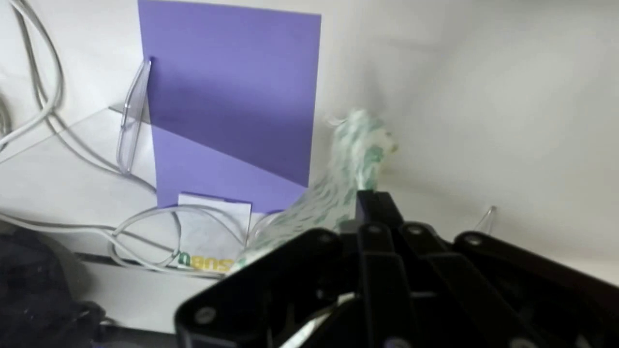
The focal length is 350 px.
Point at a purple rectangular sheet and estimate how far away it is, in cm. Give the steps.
Position in the image: (233, 53)
Edge pixels: (149, 102), (313, 111)
Span in pixels = √((313 − 149)² + (111 − 102)²) = 164 px
Physical span ≈ 25.7 cm
Distance from the camera = focal length × physical span ÷ span in pixels = 350 × 25.7 ÷ 164 = 54.8 cm
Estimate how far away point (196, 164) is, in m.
0.594
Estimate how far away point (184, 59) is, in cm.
52.7
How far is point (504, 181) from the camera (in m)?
0.597
